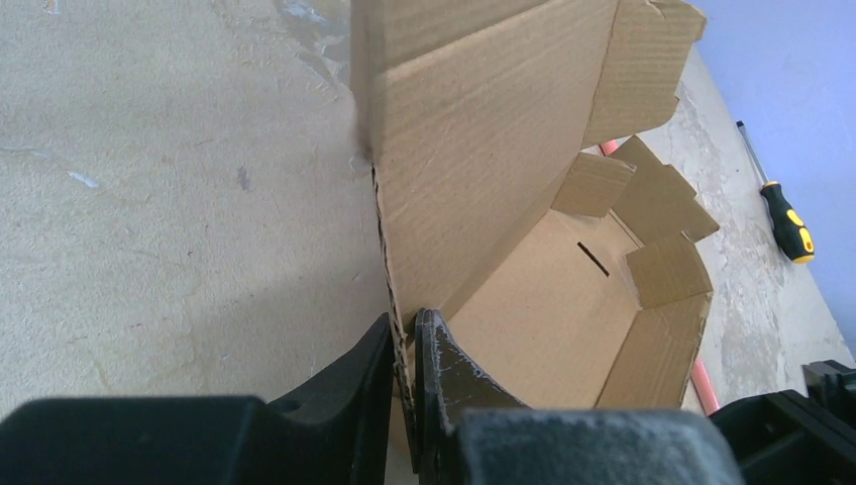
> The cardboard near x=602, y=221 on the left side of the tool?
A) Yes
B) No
B)
